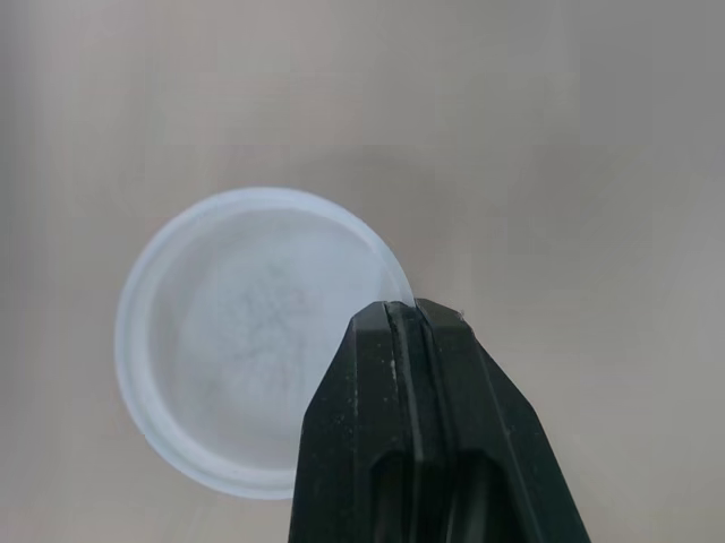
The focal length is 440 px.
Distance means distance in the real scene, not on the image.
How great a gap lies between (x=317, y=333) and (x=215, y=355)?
26 mm

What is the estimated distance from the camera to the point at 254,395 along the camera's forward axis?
0.11 m

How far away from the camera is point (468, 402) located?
0.06m

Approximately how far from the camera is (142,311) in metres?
0.10

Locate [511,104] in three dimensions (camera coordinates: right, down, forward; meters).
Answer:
(0.042, -0.048, 0.126)

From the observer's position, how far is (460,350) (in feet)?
0.23

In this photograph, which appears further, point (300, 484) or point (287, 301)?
point (287, 301)

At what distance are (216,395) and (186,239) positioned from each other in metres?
0.04

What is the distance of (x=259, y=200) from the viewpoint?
10.2 cm

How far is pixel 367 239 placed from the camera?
0.11 meters

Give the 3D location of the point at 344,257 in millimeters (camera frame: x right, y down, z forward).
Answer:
(-5, -4, 107)

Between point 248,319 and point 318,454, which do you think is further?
point 248,319

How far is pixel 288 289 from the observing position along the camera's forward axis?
0.351 ft

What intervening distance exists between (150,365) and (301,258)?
44mm

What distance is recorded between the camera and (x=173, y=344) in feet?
0.35

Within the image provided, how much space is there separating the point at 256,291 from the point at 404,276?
3.6cm

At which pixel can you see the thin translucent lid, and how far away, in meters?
(244, 339), 0.109 meters
